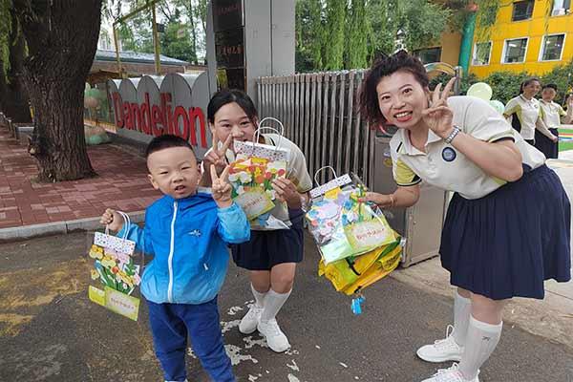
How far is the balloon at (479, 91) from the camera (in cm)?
466.8
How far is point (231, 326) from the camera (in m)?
2.572
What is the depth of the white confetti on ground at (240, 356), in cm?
225.2
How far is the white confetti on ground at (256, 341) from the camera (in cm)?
238.7
